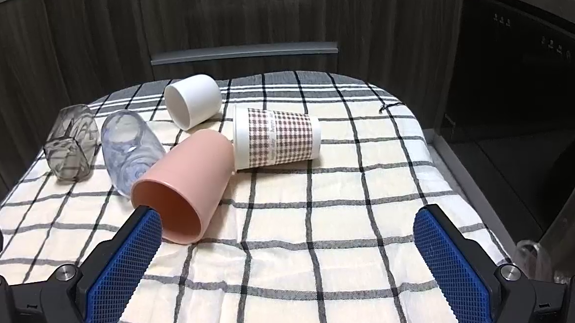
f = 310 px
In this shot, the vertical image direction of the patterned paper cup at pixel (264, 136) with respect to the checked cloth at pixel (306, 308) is up.
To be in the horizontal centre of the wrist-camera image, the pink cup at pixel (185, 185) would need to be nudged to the right.
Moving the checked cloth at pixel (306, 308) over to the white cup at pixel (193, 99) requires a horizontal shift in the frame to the left.
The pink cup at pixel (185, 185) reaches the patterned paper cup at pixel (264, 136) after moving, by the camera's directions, 5.7 centimeters right, 3.5 centimeters up and 8.3 centimeters forward.
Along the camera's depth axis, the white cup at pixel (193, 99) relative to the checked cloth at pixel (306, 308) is farther.
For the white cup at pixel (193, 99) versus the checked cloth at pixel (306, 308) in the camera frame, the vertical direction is up.
